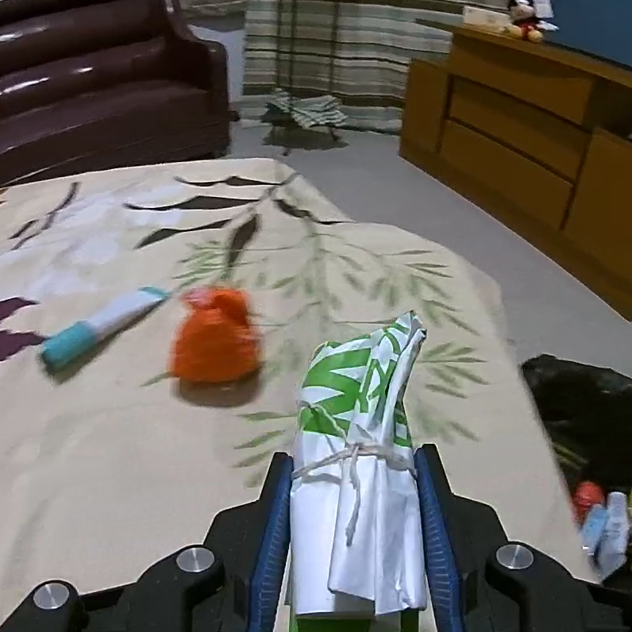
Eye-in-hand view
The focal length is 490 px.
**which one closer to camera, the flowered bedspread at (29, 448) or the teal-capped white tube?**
the flowered bedspread

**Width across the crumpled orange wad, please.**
4.0 centimeters

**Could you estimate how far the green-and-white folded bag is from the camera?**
9.9 centimeters

